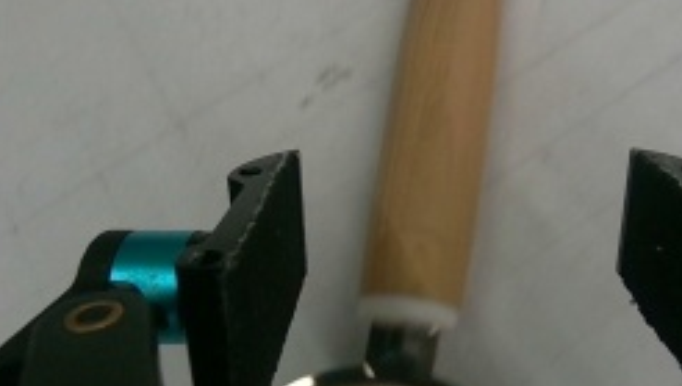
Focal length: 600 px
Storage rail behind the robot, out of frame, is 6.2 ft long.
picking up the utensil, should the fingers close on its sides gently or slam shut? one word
Gently
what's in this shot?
A utensil with a tan wooden handle and a shiny metal end lies on a pale surface between two black gripper fingers.
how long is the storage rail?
6.2 ft
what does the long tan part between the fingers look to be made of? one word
Wood
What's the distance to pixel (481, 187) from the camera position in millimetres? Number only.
132
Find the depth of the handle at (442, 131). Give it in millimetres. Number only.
127
